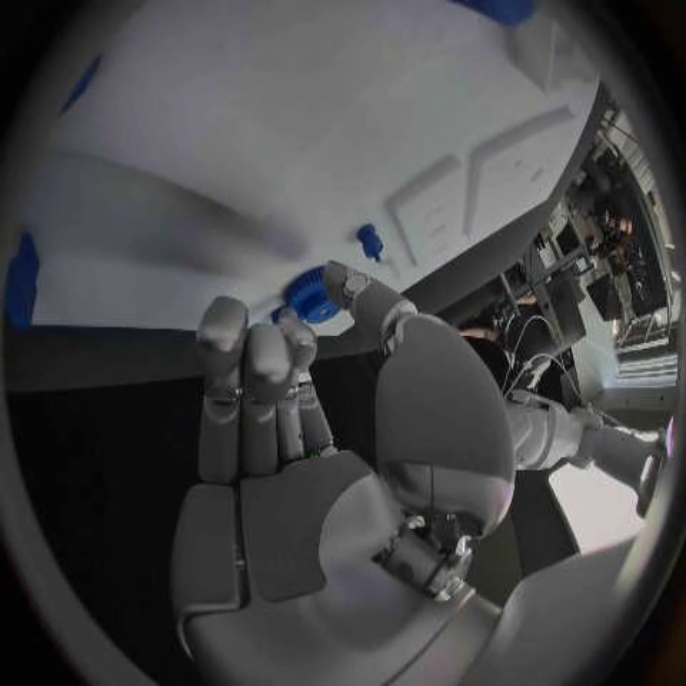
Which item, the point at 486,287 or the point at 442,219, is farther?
the point at 486,287

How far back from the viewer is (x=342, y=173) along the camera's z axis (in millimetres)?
79

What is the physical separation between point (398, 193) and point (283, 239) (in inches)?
2.86

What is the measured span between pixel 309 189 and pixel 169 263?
8.0cm

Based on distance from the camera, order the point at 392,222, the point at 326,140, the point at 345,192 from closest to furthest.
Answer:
1. the point at 326,140
2. the point at 345,192
3. the point at 392,222

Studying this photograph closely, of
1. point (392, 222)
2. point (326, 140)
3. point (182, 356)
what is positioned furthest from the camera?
point (182, 356)

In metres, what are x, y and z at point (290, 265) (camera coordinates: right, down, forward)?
(-0.032, -0.043, 0.127)

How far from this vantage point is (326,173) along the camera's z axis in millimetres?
76

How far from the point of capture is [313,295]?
0.489 ft

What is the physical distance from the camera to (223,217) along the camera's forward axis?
74 mm

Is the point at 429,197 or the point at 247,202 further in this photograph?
the point at 429,197

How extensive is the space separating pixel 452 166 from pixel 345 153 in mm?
70

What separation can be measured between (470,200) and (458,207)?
13 mm

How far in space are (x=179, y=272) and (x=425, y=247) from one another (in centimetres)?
19.3

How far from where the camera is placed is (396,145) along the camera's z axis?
0.071 meters

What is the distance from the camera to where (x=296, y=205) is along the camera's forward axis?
0.086 m

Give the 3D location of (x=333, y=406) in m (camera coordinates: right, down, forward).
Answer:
(-0.019, 0.263, 0.967)

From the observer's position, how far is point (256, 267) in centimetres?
11.4

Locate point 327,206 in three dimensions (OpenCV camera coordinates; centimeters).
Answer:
(-0.5, -5.9, 9.5)

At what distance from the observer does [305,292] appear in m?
0.144

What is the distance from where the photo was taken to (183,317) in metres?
0.119

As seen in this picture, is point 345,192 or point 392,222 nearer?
point 345,192

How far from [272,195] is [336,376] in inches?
40.01
